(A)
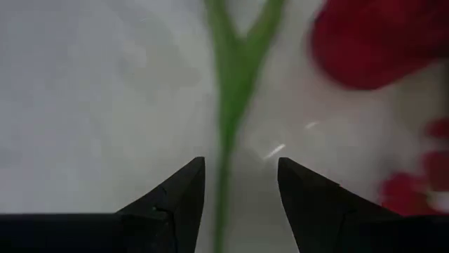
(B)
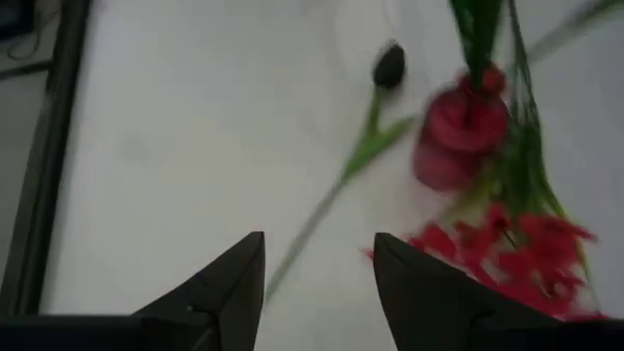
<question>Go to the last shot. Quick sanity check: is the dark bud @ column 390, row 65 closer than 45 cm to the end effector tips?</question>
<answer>Yes.</answer>
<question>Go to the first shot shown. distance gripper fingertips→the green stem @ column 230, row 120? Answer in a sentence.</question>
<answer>Measured from the fingertips, the green stem @ column 230, row 120 is 2.9 cm away.</answer>
